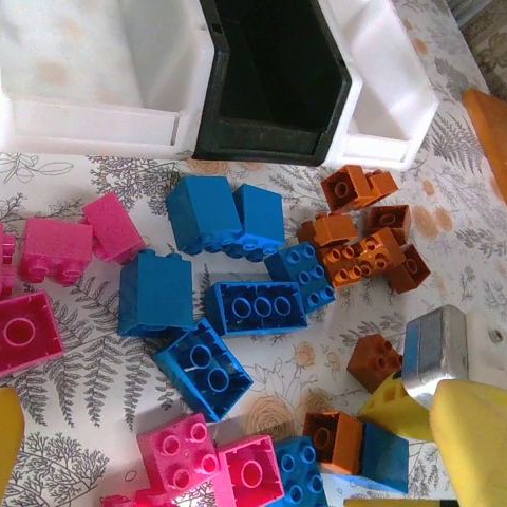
If the magenta brick located at (177,451) and the pink square plastic brick located at (20,338) were both pushed rightward across the camera's view, which of the pink square plastic brick located at (20,338) or the magenta brick located at (177,451) would be in the lead? the magenta brick
If the pink square plastic brick located at (20,338) and the magenta brick located at (177,451) are sorted by x with reverse=True, which ends up last, the magenta brick located at (177,451) or the pink square plastic brick located at (20,338)? the pink square plastic brick
A scanner reads this picture one horizontal line at a time, beginning with the top line. Which of the magenta brick located at (177,451) or the pink square plastic brick located at (20,338) does it reach first? the pink square plastic brick
